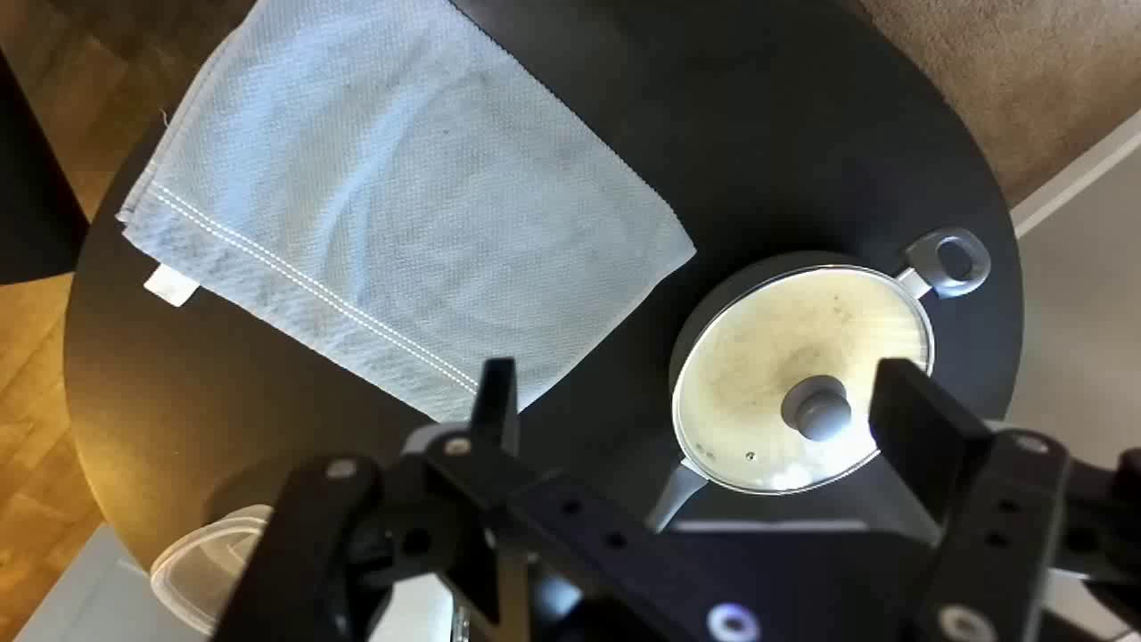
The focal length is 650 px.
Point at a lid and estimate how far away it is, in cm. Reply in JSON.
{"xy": [778, 371], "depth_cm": 72.1}
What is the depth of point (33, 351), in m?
1.50
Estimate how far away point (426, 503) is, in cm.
11.2
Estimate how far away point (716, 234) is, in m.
0.65
